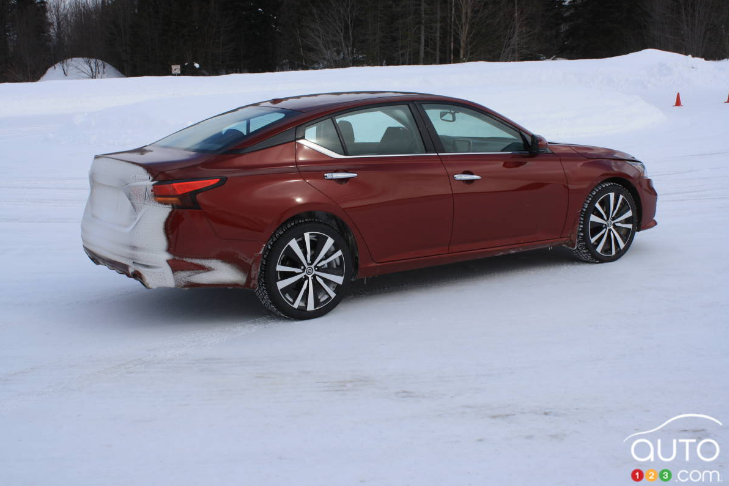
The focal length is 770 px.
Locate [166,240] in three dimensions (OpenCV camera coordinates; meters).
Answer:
(-1.27, -0.02, 4.93)

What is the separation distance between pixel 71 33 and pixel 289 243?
249 ft

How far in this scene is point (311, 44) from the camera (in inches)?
2304

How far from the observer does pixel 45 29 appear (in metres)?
69.7

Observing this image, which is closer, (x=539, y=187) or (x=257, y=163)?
(x=257, y=163)

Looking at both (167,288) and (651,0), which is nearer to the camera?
(167,288)

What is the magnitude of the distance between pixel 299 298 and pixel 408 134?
1528mm

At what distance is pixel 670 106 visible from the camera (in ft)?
81.2

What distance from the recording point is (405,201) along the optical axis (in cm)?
564

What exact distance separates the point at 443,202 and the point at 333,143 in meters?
0.95

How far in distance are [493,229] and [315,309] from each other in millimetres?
1619

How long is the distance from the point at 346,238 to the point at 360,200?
29 cm

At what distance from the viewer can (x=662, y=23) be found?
68.2m

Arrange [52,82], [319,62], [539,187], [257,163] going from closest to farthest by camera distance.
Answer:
[257,163]
[539,187]
[52,82]
[319,62]

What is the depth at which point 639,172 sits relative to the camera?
6.98 meters

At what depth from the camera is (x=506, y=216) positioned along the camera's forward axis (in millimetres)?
6128

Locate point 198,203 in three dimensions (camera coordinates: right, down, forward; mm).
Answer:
(-1058, -249, 4915)

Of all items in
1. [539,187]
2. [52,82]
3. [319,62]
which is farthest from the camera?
[319,62]

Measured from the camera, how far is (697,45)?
6397 cm

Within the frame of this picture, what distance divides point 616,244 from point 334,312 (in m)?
2.79

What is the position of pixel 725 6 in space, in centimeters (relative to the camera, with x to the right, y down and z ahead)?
(3018, -1978, 6441)

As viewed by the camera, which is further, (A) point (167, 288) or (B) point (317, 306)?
(A) point (167, 288)

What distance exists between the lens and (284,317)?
5.45m
